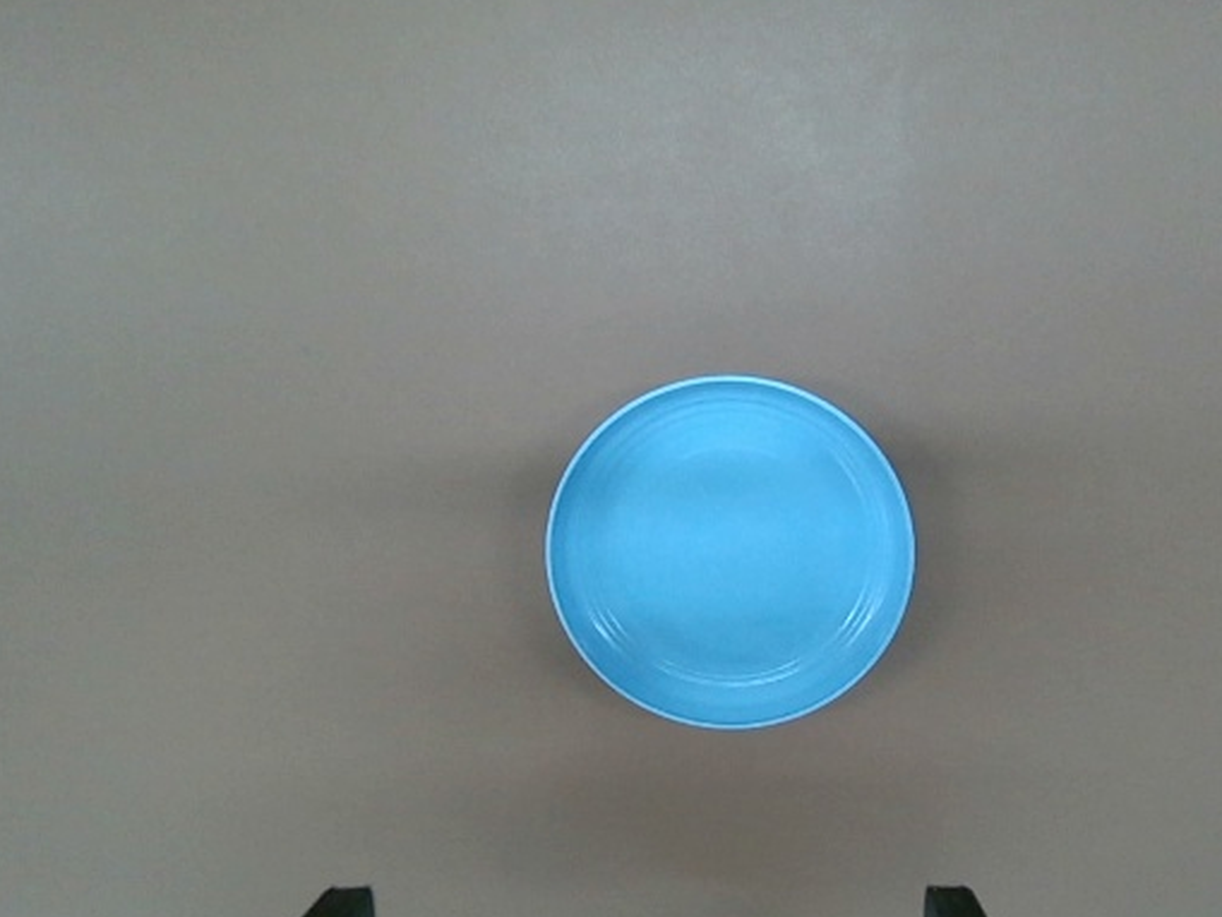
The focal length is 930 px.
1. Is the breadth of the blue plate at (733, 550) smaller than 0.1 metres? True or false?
False
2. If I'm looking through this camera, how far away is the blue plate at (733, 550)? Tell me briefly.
Roughly 0.520 metres from the viewpoint.
